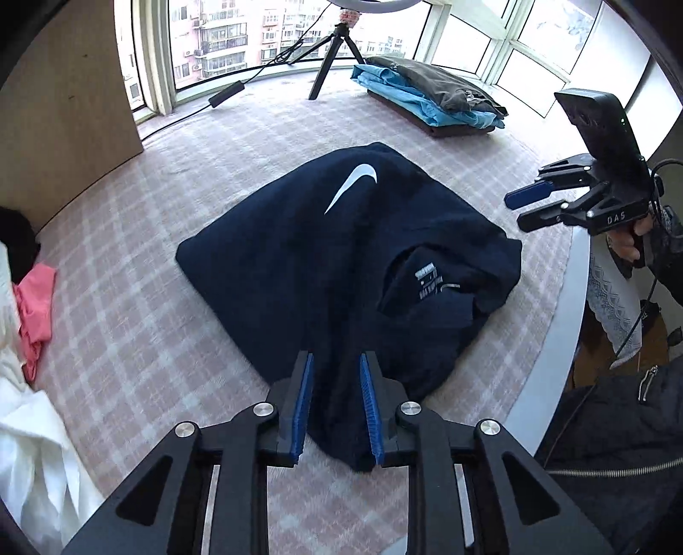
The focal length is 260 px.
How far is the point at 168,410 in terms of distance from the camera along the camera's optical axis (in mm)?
150

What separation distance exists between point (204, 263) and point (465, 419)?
25.5 cm

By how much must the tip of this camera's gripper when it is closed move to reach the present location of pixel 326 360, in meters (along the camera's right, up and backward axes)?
(-0.009, -0.015, -0.045)

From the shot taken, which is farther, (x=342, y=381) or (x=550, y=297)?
(x=550, y=297)

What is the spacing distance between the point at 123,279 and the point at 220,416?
15.8cm

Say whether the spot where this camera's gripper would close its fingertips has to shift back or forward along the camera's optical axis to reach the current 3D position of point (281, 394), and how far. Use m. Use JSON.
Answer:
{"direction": "back", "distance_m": 0.045}

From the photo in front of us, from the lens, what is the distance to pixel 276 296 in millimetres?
188

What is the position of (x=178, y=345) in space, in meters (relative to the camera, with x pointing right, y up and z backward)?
(-0.126, -0.045, -0.174)

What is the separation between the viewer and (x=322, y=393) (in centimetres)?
16.9

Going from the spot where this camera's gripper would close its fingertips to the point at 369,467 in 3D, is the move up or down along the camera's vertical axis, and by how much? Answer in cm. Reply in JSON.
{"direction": "down", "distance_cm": 9.4}

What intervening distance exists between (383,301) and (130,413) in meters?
0.223

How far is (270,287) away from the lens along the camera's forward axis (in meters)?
0.190

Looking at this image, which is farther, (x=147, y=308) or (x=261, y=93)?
(x=261, y=93)

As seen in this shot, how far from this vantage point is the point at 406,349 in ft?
0.601

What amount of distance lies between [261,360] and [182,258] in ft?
0.371

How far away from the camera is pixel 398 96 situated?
13.72 inches

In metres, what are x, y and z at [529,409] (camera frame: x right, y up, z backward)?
(0.192, -0.123, -0.193)

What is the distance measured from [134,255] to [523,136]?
894mm

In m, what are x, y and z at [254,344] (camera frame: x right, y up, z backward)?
(-0.061, -0.040, -0.179)

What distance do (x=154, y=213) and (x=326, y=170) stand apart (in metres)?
0.189

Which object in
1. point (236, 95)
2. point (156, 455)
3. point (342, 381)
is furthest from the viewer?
point (236, 95)

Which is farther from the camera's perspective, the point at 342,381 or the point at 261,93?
the point at 261,93

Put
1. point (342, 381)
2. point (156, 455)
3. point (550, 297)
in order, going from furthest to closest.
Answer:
point (550, 297) > point (342, 381) > point (156, 455)

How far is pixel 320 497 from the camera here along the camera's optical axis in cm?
14.3

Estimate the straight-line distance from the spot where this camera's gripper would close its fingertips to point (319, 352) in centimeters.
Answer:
4.9

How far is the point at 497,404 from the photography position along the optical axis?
0.193 metres

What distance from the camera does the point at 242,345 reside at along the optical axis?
179mm
